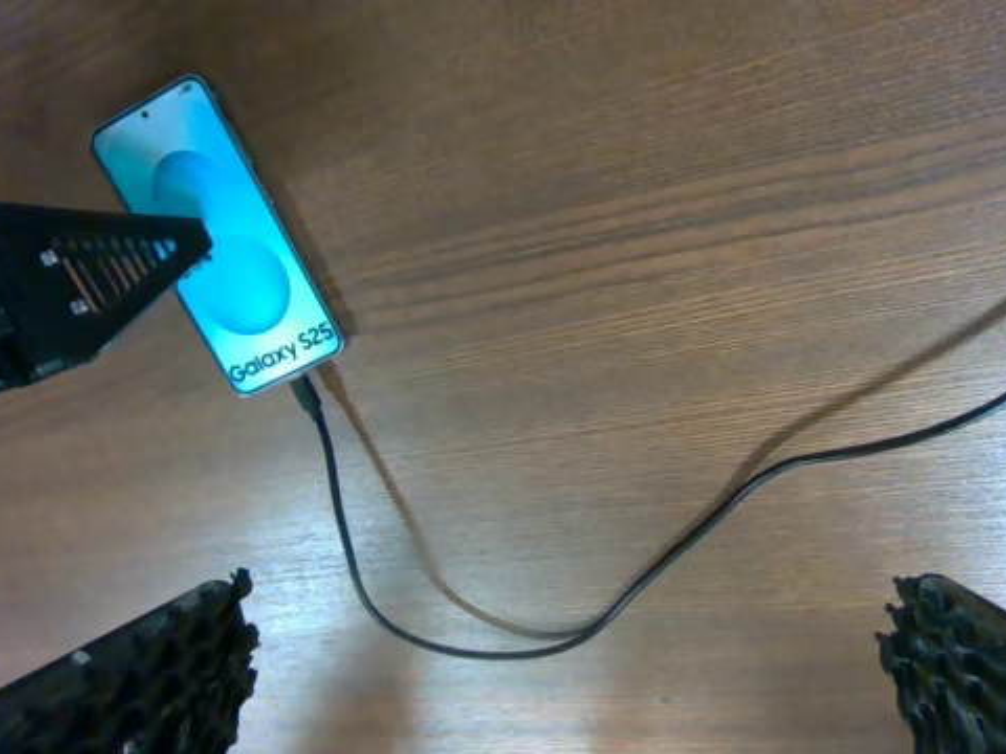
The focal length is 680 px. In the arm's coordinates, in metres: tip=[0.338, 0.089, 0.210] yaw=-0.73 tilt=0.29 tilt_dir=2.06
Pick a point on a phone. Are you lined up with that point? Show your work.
Phone: pixel (168, 149)
Spot straight below the gripper: (714, 299)
Offset right in the image ~ -0.266 m
Offset up in the image ~ 0.060 m
Image right, in the arm's axes = (cos(yaw), sin(yaw)) = (cos(-0.73), sin(-0.73)) = (0.745, -0.667)
Image up, in the arm's axes = (-sin(yaw), cos(yaw)) = (0.667, 0.745)
Move = offset right * image right + offset up * image up = -0.266 * (0.745, -0.667) + 0.060 * (0.667, 0.745) = (-0.158, 0.222) m
Target = tip + move = (0.338, 0.089) + (-0.158, 0.222) = (0.180, 0.311) m
Distance to move = sqrt((-0.158)**2 + 0.222**2) = 0.272 m
Lined up (within 0.02 m)? 0.272 >= 0.02, so no
